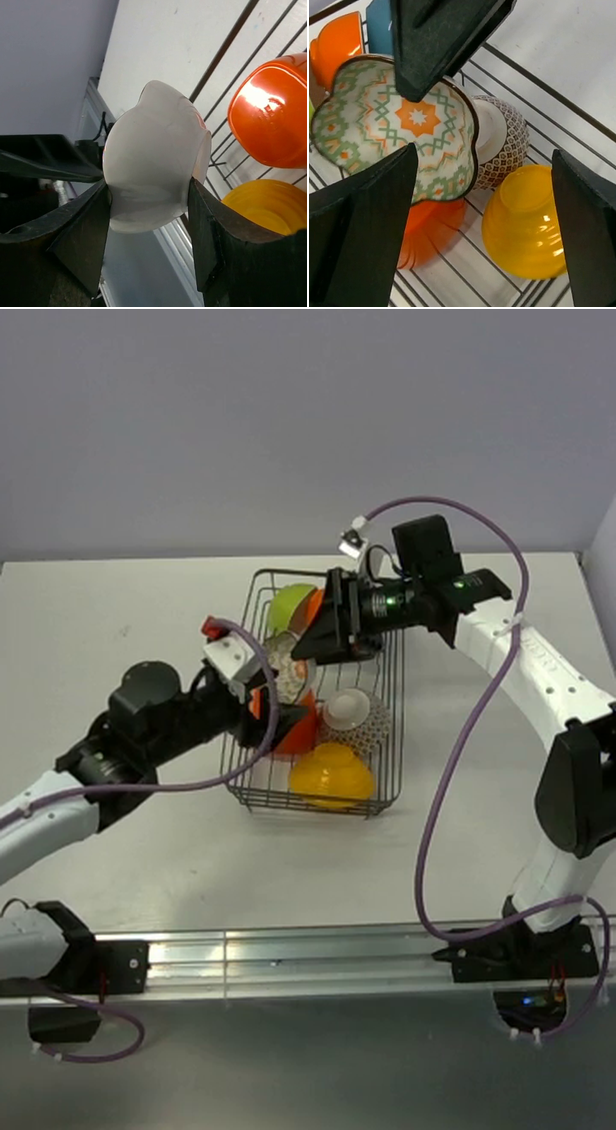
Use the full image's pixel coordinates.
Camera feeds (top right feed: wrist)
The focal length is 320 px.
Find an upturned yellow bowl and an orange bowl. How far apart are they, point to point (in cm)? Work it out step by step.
Upturned yellow bowl: at (526, 222), depth ≈ 27.8 cm
Orange bowl: at (339, 50), depth ≈ 34.1 cm
Offset across the image ≈ 25.6 cm
Depth offset = 34.1 - 27.8 = 6.3 cm
Distance = √(offset across the image² + depth offset²) = √(25.6² + 6.3²) = 26.4 cm
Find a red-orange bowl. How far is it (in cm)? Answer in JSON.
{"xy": [429, 225], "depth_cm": 28.5}
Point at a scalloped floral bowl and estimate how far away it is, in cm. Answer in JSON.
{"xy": [396, 132], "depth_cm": 18.3}
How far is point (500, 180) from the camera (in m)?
0.362
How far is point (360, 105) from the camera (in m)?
0.177
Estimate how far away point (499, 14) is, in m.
0.204
